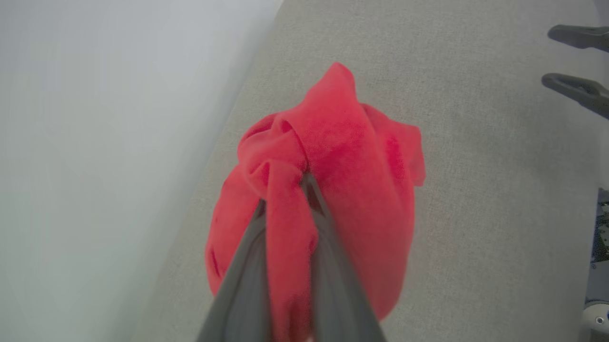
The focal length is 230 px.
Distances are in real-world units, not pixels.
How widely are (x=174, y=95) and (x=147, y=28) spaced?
11.7cm

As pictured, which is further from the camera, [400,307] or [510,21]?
[510,21]

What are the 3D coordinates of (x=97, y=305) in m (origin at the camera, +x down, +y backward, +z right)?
(0.266, -0.413, -0.385)

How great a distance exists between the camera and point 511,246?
250 mm

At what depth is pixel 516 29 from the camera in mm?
320

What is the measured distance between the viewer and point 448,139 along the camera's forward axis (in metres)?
0.29

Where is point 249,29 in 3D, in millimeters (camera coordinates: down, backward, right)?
(-336, -570, -133)

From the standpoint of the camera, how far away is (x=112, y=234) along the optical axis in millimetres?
409

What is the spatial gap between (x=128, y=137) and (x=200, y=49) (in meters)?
0.22

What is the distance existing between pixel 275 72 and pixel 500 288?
0.42 metres

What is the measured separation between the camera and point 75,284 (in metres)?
0.37

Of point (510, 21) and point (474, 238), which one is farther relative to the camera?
point (510, 21)

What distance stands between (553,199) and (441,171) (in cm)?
13.0

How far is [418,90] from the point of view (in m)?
0.32

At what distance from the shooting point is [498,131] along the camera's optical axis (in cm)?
28.5

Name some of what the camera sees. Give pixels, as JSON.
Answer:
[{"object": "shirt", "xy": [342, 156]}]

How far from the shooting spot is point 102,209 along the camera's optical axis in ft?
1.25
